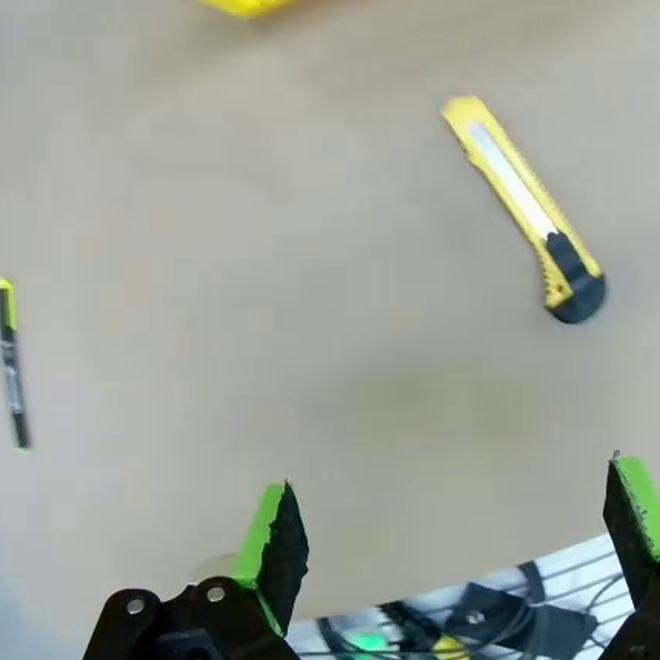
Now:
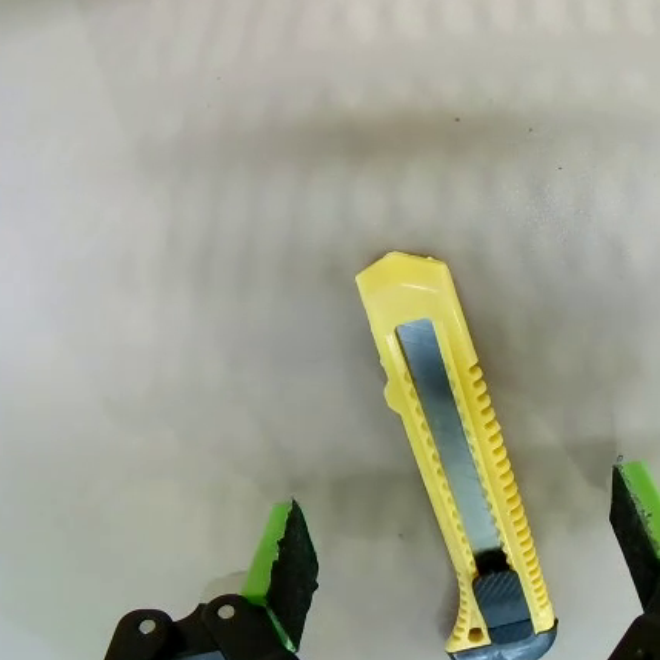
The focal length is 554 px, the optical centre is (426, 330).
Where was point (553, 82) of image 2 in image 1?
[498, 28]
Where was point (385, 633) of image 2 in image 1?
[529, 340]
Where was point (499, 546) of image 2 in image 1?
[563, 234]
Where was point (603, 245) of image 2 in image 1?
[548, 84]
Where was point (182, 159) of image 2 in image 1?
[350, 110]
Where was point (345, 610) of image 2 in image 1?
[501, 329]
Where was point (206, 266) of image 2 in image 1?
[377, 153]
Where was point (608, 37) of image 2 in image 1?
[513, 2]
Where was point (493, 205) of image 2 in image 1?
[494, 84]
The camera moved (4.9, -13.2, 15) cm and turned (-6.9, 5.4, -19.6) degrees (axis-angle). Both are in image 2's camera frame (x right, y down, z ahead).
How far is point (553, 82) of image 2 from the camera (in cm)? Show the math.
Same point in image 1: (498, 28)
Lens distortion: too large to triangulate
Estimated depth ≈ 13.6 cm
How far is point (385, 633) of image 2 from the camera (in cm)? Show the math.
Same point in image 1: (529, 340)
Lens distortion: too large to triangulate
Estimated depth ≈ 18.7 cm
